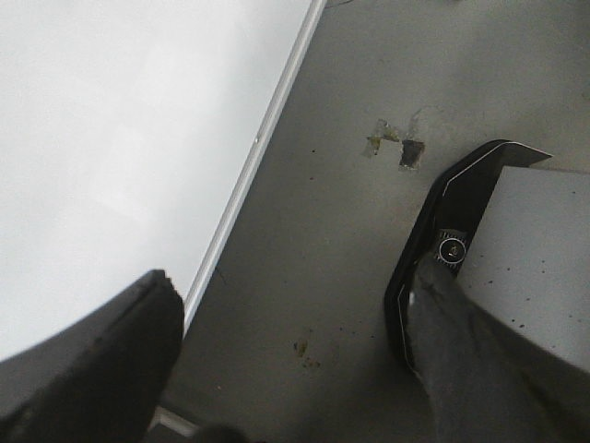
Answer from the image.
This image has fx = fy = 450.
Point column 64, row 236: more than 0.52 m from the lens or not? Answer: No.
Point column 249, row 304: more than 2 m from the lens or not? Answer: No.
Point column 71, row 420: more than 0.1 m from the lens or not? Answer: No.
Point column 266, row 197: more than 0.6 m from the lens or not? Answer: Yes.
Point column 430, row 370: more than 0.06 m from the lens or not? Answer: Yes.
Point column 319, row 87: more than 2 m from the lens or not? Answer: No.
